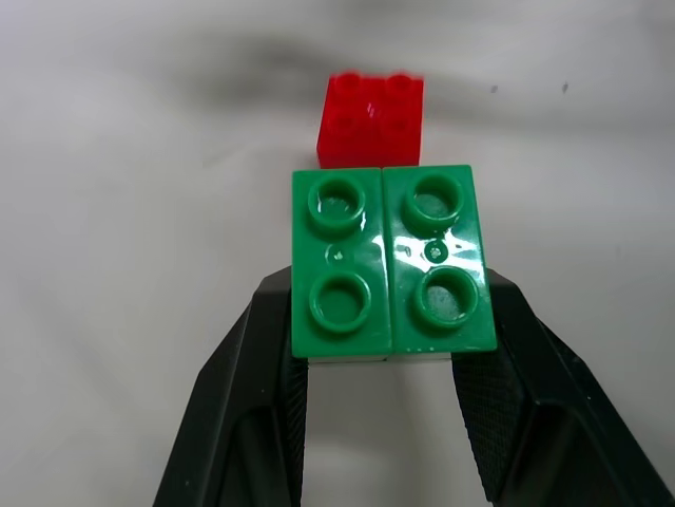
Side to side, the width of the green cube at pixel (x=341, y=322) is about 1.6cm.
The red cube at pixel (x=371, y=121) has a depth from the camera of 12.6cm.
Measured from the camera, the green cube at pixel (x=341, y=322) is 7.0cm away.
